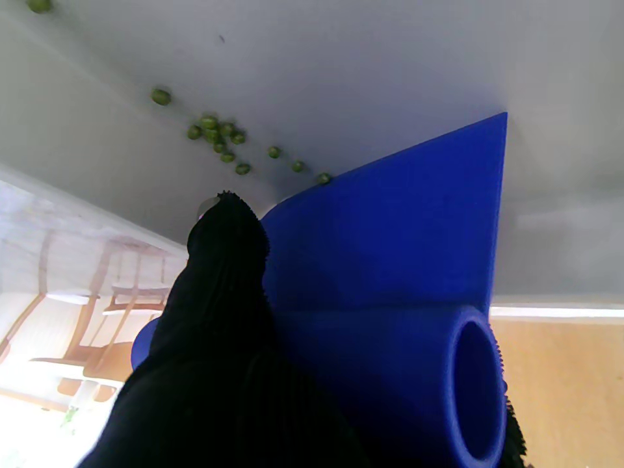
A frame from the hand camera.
Q: Estimate how far from the lens pixel (110, 19) is.
A: 10.0 centimeters.
Q: Is distance camera to pixel (584, 115) smaller than 4.8 centimeters?
A: No.
Q: Give me the depth of pixel (272, 185).
A: 17.1 centimeters.
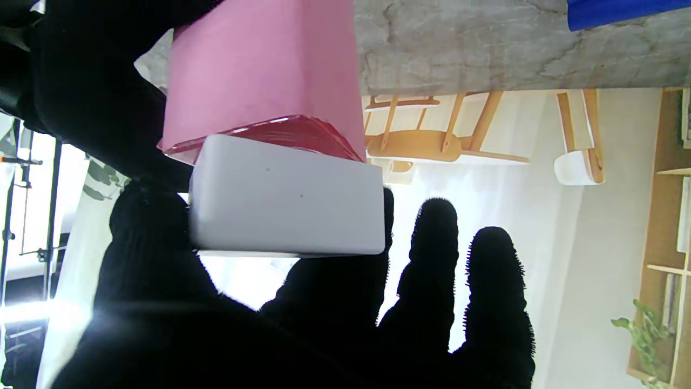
Q: Estimate how far from the lens the white handle located at (285, 196) is.
A: 8.2 centimeters.
Q: Is distance camera to pixel (222, 211) smaller than 10 centimeters?
A: Yes.
Q: Give me the depth of pixel (670, 370).
A: 28.6 centimeters.
